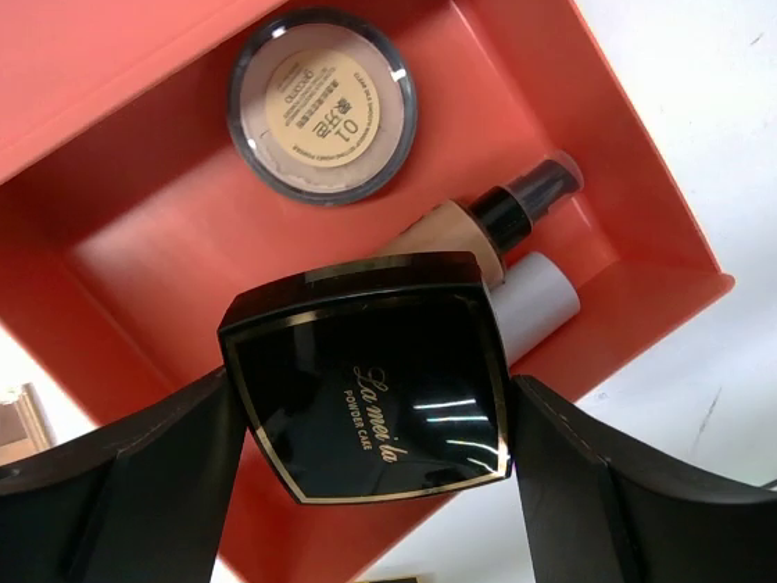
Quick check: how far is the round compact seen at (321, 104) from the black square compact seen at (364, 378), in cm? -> Roughly 10 cm
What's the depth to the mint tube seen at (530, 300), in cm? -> Roughly 20 cm
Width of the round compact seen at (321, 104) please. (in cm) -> Roughly 6 cm
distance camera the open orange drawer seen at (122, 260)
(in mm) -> Roughly 195 mm
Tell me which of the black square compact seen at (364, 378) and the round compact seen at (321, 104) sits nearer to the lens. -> The black square compact
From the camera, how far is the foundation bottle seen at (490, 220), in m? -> Roughly 0.19 m
